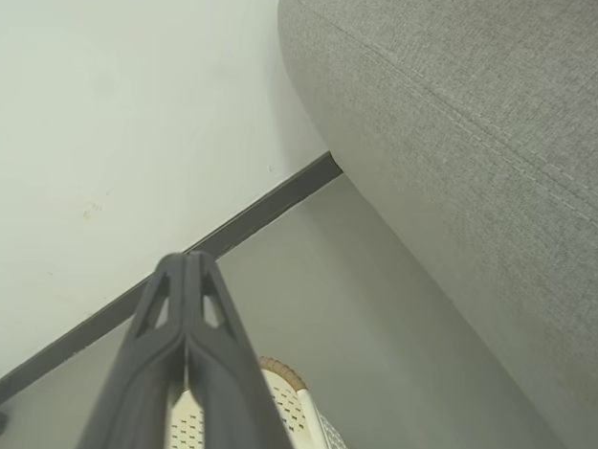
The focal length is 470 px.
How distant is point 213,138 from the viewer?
0.63 metres

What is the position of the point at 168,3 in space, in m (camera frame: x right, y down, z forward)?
(-0.141, -0.242, 0.509)

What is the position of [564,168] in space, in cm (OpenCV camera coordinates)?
(10.1, -2.1, 20.3)

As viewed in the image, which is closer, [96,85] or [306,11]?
[306,11]

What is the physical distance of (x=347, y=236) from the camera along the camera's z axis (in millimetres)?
667

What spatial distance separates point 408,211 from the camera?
13.68 inches

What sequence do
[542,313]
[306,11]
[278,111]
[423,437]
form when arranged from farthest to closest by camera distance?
1. [278,111]
2. [423,437]
3. [306,11]
4. [542,313]

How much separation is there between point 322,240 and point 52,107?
1.304 ft

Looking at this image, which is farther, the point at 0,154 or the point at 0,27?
the point at 0,154

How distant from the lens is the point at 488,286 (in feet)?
0.89

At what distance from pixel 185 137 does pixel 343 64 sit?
0.32m

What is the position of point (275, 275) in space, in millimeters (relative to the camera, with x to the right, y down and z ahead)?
(-35, 73, 690)

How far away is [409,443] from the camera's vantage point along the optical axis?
48.7 cm

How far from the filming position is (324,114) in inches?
17.29

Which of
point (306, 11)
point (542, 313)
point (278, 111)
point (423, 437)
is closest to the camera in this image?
point (542, 313)

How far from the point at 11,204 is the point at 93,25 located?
26.8 cm

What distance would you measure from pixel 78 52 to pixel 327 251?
0.40m

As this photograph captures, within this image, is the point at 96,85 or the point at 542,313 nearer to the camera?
the point at 542,313

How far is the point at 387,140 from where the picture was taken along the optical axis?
1.027ft

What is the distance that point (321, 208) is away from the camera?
0.72 m

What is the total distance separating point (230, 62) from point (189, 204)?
0.21m

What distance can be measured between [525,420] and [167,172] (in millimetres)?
495

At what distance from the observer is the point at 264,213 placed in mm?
732
